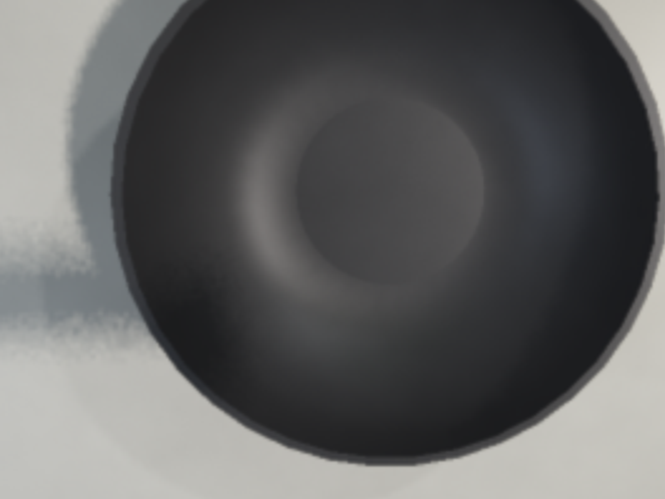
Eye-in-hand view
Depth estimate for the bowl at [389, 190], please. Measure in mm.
around 257 mm
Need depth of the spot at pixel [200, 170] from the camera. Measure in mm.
around 245 mm
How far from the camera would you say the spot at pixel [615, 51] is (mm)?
around 207 mm
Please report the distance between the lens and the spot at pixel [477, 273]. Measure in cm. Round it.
around 26 cm
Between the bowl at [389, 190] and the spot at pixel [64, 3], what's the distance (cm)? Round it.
around 11 cm
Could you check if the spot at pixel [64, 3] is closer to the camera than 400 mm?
yes
